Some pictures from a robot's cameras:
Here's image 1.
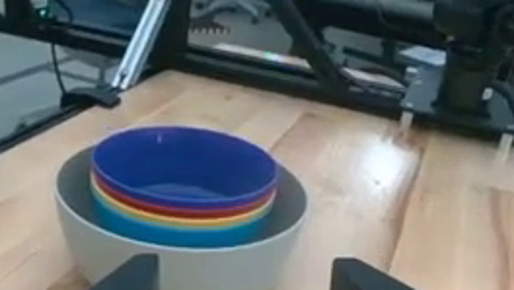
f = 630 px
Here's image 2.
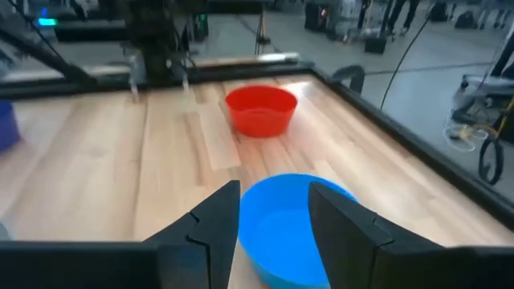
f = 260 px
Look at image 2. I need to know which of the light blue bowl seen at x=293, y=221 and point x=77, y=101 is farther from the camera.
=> Point x=77, y=101
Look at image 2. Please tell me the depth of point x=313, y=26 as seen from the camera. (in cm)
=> Approx. 453.2cm
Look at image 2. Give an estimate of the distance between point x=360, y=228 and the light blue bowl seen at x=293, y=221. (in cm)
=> Approx. 22.7cm
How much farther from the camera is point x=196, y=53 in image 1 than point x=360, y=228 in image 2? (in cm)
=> 77.9cm
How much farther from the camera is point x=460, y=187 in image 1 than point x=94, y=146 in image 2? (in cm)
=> 20.5cm
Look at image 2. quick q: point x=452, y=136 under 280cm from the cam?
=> Yes
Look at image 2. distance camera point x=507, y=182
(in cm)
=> Approx. 157.0cm
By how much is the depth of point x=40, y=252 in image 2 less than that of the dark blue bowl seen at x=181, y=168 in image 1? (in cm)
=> 40.1cm
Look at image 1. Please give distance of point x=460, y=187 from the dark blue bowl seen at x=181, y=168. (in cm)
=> Approx. 28.9cm
